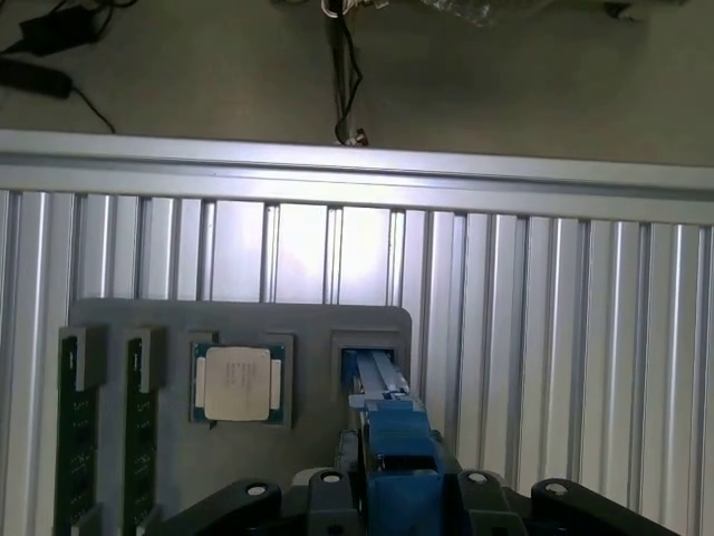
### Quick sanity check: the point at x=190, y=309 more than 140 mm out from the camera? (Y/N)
Y

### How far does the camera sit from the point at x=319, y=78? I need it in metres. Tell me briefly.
The point at x=319, y=78 lies at roughly 1.131 m from the camera.

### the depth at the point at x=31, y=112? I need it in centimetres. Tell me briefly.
The distance between the lens and the point at x=31, y=112 is 110.0 cm.

